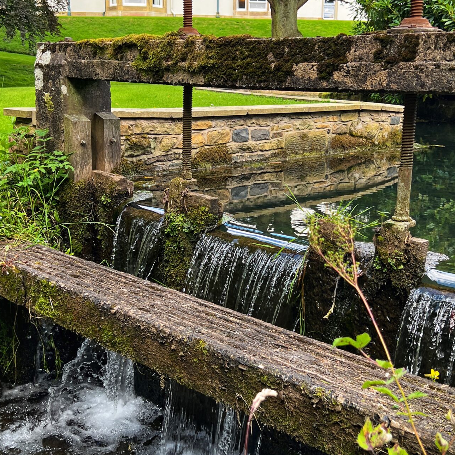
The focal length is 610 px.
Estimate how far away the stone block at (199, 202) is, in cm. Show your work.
Opposite edges: (185, 199), (222, 207)
Physical span: about 29.1 cm
Span in pixels = sqrt((222 - 185)^2 + (207 - 199)^2) = 38 px
Distance from the camera = focal length * physical span / span in pixels = 610 * 29.1 / 38 = 467.1 cm
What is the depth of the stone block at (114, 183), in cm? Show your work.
Opposite edges: (92, 179), (133, 188)
Physical span: about 36.7 cm
Span in pixels = sqrt((133 - 92)^2 + (188 - 179)^2) = 42 px
Distance from the camera = focal length * physical span / span in pixels = 610 * 36.7 / 42 = 533.0 cm
